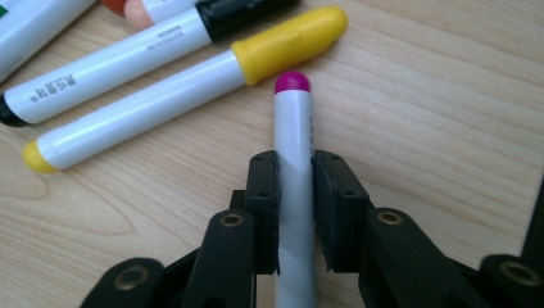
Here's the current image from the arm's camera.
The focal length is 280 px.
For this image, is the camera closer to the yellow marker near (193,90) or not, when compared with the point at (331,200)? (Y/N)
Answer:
N
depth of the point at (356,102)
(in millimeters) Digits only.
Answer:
117
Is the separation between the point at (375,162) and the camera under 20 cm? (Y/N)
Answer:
Y
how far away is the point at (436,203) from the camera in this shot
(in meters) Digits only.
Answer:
0.110
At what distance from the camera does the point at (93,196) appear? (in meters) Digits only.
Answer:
0.114
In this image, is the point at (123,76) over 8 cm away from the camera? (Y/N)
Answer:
Y
